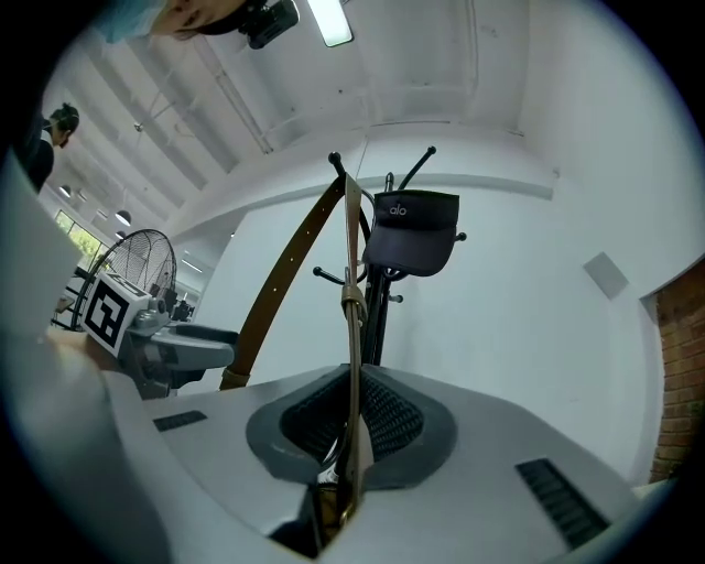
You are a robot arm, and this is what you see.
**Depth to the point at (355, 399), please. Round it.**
4 inches.

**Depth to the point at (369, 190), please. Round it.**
37 inches.

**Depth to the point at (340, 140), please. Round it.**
54 inches.

